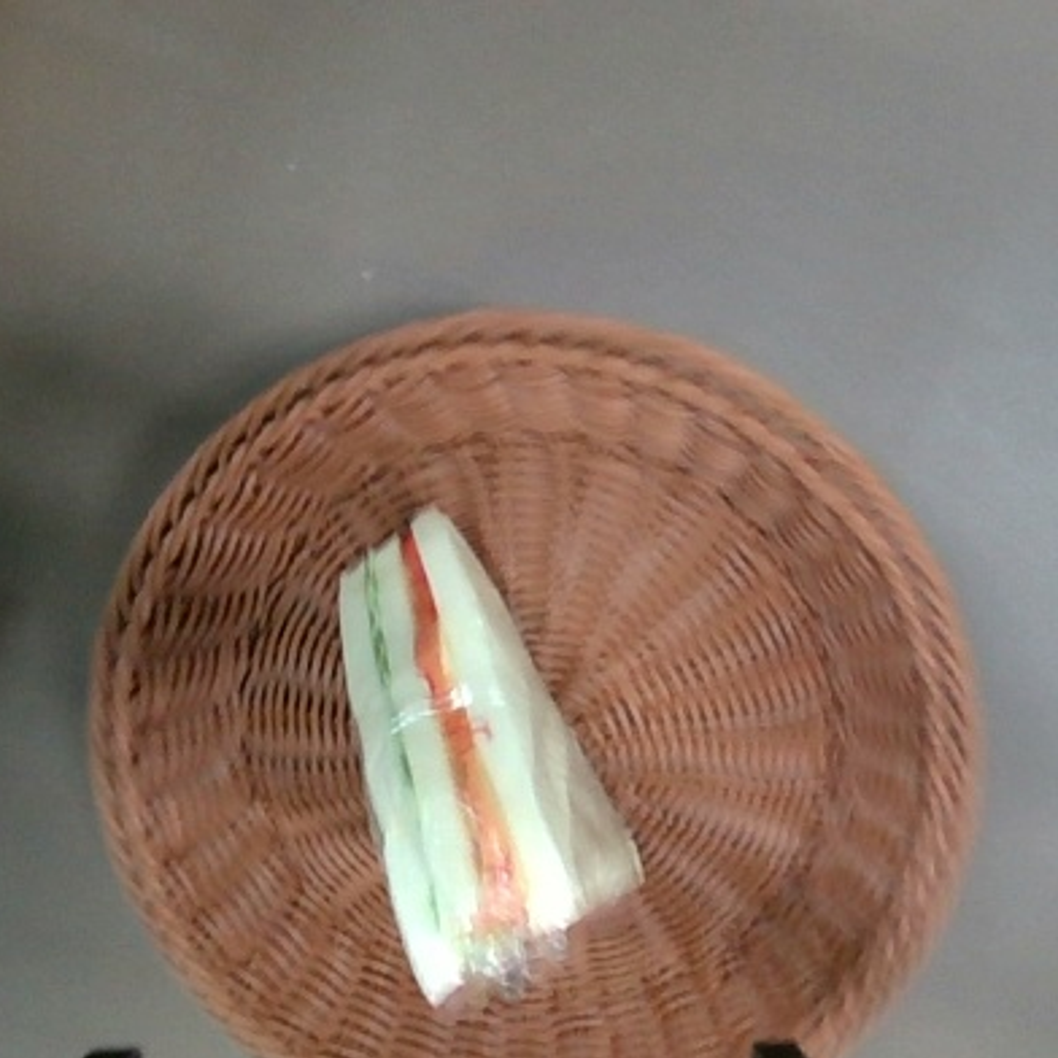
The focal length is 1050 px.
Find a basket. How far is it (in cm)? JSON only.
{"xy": [732, 605], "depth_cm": 36.9}
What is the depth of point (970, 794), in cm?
34.2
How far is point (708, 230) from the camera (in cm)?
35.2
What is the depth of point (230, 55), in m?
0.344
